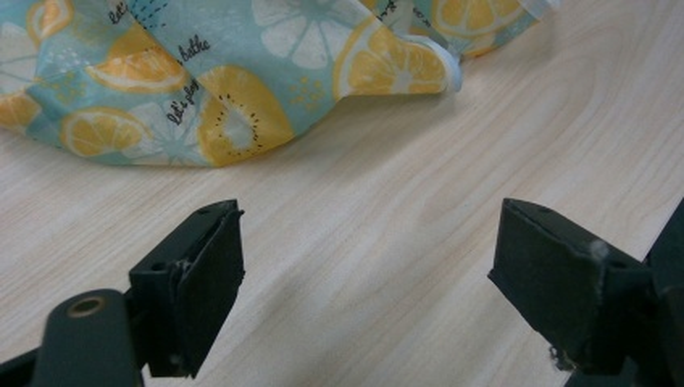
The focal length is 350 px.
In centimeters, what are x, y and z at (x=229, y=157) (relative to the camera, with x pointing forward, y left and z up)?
(14.5, 4.7, 1.5)

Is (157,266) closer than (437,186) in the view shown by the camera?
Yes

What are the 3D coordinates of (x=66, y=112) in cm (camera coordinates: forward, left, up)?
(13.2, 10.4, 3.1)

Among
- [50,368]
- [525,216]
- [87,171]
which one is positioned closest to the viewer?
[50,368]

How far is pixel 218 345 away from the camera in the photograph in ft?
0.377

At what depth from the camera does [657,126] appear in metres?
0.156

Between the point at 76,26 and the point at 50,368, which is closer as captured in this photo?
the point at 50,368

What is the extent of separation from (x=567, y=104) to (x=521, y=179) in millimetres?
51

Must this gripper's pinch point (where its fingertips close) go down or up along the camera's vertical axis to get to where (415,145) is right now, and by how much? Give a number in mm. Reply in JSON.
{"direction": "up", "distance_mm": 28}

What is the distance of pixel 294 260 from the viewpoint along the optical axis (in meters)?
0.128

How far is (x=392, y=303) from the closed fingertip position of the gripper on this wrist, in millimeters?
32

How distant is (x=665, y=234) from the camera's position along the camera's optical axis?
0.131 m

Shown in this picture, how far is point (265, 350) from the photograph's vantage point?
11.4cm

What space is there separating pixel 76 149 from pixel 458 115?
0.536 feet

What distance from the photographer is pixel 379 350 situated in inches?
4.47

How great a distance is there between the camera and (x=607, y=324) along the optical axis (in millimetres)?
63

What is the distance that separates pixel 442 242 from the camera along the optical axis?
13.1 cm

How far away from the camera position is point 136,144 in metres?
0.138

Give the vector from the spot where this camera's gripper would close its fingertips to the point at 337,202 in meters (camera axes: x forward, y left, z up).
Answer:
(0.026, 0.011, 0.004)

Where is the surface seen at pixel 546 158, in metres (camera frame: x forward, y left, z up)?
(0.148, -0.087, 0.015)

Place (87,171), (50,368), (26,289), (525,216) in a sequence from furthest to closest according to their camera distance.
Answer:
(87,171)
(26,289)
(525,216)
(50,368)

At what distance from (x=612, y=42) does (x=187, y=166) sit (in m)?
0.221

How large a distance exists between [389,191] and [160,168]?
9.7cm

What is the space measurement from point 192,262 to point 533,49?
19.2 cm

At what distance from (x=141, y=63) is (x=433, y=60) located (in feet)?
0.388

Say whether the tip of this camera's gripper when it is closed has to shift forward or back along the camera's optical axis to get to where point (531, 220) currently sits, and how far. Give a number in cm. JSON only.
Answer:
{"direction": "back", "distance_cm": 3.4}

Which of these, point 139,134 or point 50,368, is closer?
point 50,368
